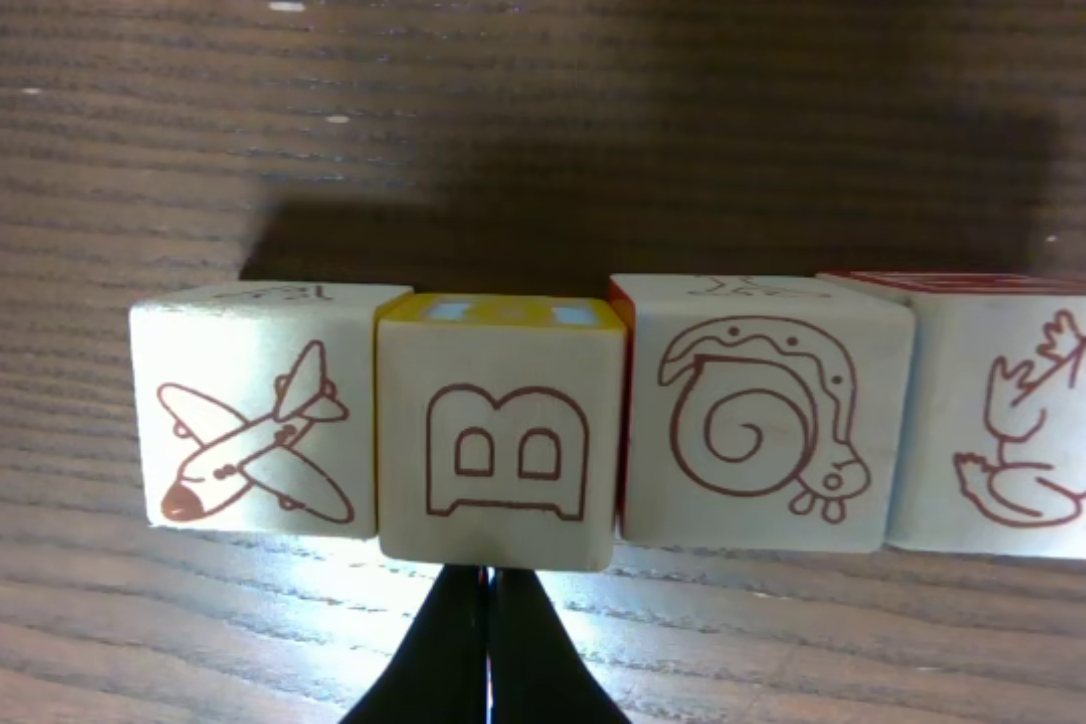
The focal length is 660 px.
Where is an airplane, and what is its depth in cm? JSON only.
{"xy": [256, 413], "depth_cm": 7.8}
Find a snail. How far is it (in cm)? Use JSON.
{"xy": [763, 413], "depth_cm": 7.3}
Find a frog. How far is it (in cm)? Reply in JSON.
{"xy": [1034, 423], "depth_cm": 7.0}
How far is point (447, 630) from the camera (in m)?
0.067
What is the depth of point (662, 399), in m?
0.074
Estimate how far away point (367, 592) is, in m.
0.116
